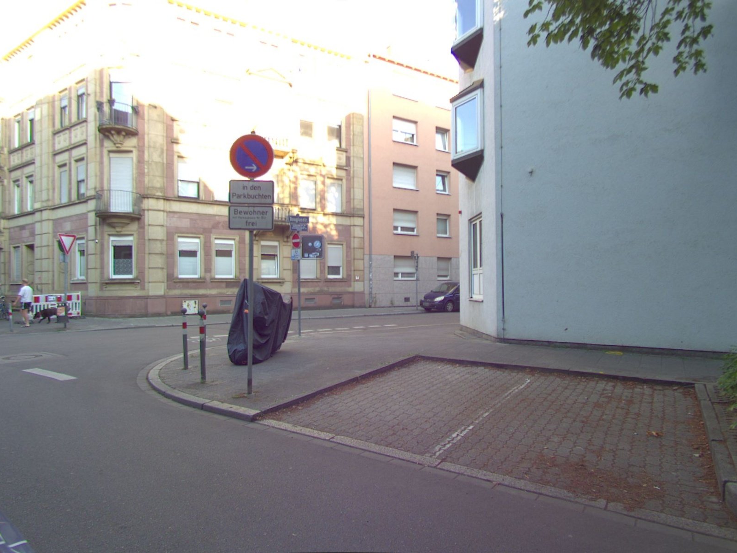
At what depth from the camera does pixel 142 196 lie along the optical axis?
19323 millimetres

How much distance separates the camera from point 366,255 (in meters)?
26.2

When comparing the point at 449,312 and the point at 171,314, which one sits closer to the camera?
the point at 171,314

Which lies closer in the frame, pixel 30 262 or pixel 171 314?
pixel 171 314

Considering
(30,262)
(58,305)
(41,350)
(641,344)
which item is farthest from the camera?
(30,262)

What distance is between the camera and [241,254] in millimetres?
21998

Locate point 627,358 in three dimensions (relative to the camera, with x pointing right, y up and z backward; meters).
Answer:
(4.62, -1.42, -8.46)

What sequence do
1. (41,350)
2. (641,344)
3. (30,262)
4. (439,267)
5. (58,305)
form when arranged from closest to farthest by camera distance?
(641,344) < (41,350) < (58,305) < (30,262) < (439,267)

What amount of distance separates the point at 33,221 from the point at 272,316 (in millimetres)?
21181

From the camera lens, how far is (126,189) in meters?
19.4

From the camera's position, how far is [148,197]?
19.4 metres

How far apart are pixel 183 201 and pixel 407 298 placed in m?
13.8

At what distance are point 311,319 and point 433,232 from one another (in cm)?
1153

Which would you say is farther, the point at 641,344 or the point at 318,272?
the point at 318,272

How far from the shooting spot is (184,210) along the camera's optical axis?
2044 centimetres

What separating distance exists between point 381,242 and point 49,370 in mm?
20333

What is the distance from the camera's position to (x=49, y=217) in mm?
21758

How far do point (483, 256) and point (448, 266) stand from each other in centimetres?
1912

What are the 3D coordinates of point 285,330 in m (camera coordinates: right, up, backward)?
(-1.73, -1.10, -9.53)

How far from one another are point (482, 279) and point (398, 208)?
16405 mm

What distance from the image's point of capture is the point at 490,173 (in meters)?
10.6

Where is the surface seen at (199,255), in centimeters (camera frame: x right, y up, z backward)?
(-783, 96, -2095)

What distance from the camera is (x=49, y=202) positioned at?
21694 millimetres
